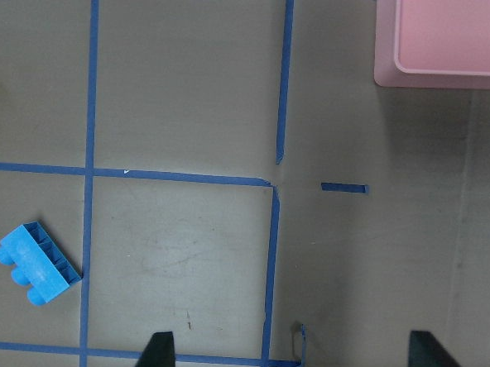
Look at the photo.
Tell me how far the end effector's fingertips are from the blue block at (27,247). Roughly is fine. Answer: approx. 44 centimetres
